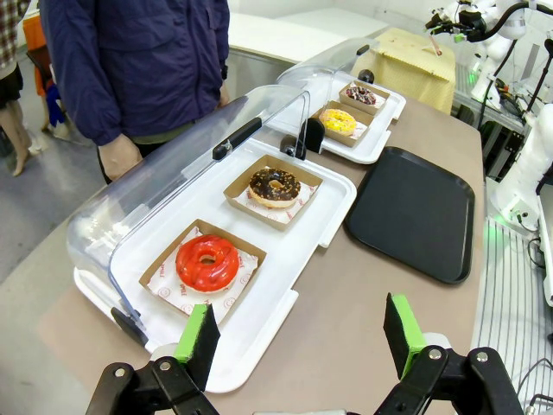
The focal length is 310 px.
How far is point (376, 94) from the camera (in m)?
0.931
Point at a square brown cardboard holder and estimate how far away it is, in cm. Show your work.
Position in the image: (235, 189)
Edges: (241, 174), (307, 208)
Apparent size = √((307 - 241)² + (208 - 174)²) = 74 px
True size ≈ 13.8 cm
Distance = focal length · true size / apparent size = 310 · 13.8 / 74 = 57.8 cm
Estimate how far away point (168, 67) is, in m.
0.571
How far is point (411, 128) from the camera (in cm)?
84.2
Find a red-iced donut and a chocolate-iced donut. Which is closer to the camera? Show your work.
Red-iced donut: pixel (208, 263), depth ≈ 43.8 cm
Chocolate-iced donut: pixel (275, 188), depth ≈ 56.1 cm
Comparison: 43.8 < 56.1
Closer to the camera: red-iced donut
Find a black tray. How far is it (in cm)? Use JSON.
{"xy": [411, 212], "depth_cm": 60.0}
